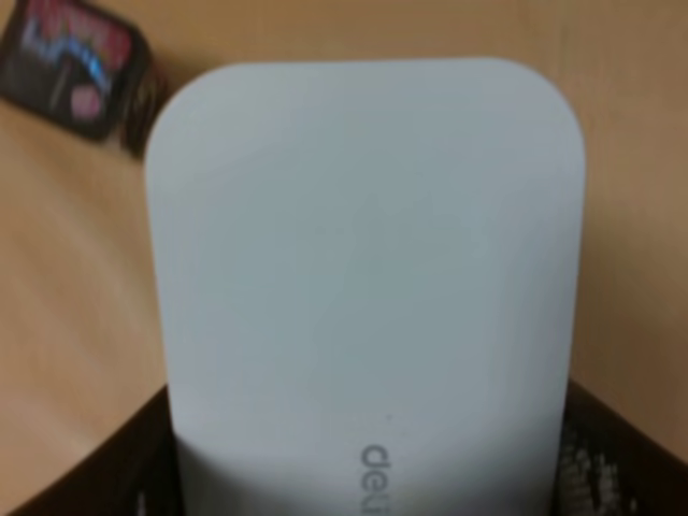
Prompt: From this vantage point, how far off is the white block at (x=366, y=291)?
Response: Roughly 0.095m from the viewpoint.

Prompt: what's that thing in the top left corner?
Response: it's a small dark box-like item with a pink and blue design printed on it.

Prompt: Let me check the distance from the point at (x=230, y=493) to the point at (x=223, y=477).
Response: Close to 0.003m.

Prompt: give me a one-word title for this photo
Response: closeup

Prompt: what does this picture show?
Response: a blurry close-up of a pale, rounded deli-branded object above a tan surface, with a small dark printed item near one corner and dark gripper parts at the bottom edge.

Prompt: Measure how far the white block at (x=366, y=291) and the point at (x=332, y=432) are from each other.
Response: ~0.023m

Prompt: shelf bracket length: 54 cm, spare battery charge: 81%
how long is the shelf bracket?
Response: the shelf bracket is 54 cm long.

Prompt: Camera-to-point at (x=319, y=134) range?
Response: About 0.089m.

